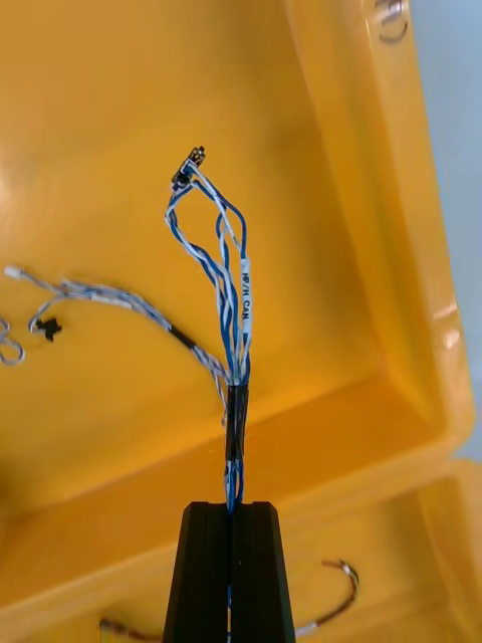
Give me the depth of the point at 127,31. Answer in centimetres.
17.6 centimetres
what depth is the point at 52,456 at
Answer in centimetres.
27.1 centimetres
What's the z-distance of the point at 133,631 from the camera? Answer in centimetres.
36.2 centimetres
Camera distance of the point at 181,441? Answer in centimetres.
27.7 centimetres
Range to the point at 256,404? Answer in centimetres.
27.1 centimetres
